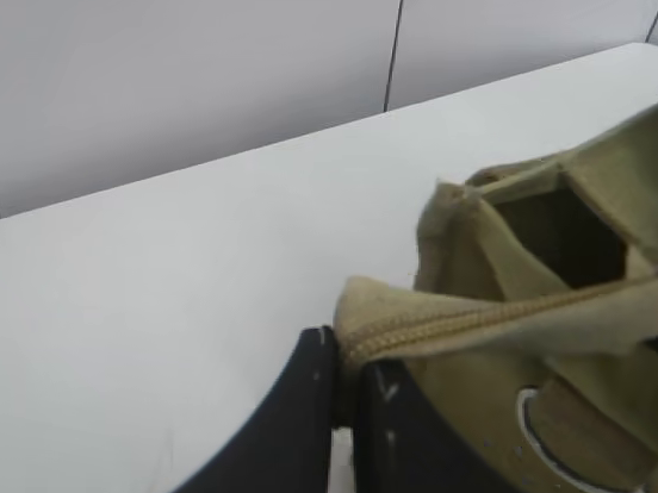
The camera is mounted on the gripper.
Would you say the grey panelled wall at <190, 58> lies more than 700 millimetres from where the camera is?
No

